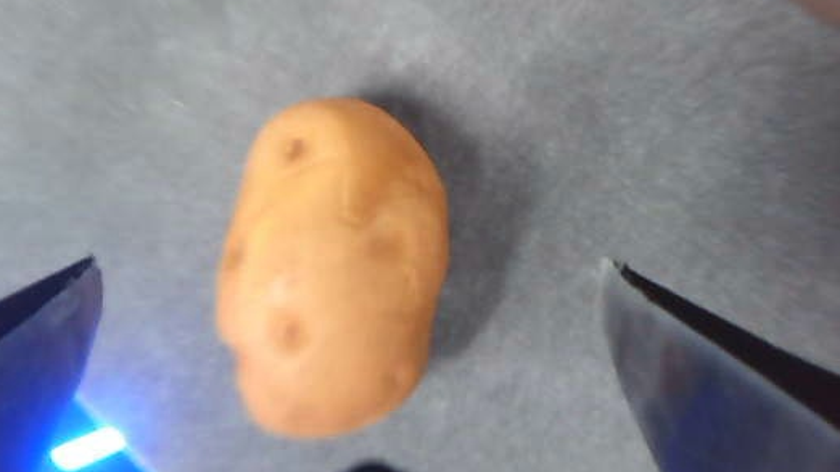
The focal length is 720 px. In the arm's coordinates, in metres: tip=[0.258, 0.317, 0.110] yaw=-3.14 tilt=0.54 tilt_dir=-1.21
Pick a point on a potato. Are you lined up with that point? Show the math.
Potato: at (332, 266)
Spot straight below the gripper: (402, 266)
Offset right in the image: about -0.017 m
Offset up in the image: about 0.000 m
Image right, in the arm's axes = (cos(yaw), sin(yaw)) = (cos(-3.14), sin(-3.14)) = (-1.000, -0.002)
Image up, in the arm's axes = (-sin(yaw), cos(yaw)) = (0.002, -1.000)
Move = offset right * image right + offset up * image up = -0.017 * (-1.000, -0.002) + 0.000 * (0.002, -1.000) = (0.017, 0.000) m
Target = tip + move = (0.258, 0.317) + (0.017, 0.000) = (0.275, 0.317) m
Distance to move = sqrt(0.017^2 + 0.000^2) = 0.017 m
Lined up (within 0.02 m)? 0.017 < 0.02, so yes
